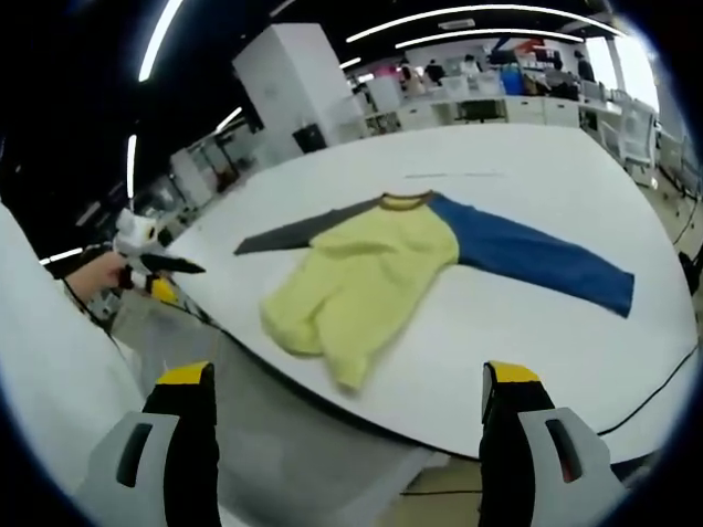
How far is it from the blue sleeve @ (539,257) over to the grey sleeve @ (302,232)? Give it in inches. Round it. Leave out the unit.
21

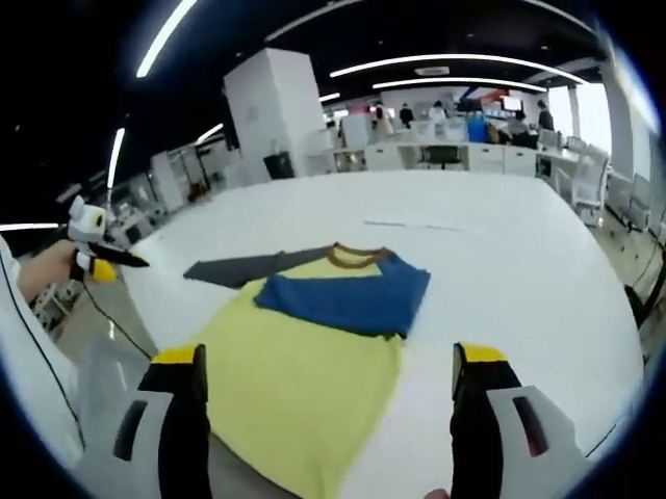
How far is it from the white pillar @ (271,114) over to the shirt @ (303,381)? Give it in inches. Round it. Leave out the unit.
127

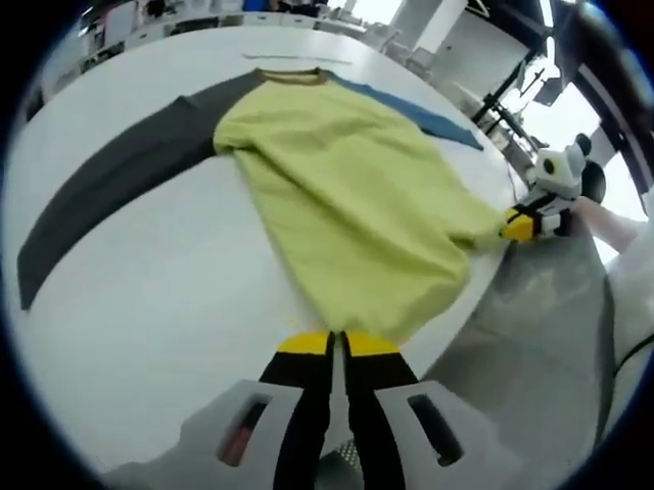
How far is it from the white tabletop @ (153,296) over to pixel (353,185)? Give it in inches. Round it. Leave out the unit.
7

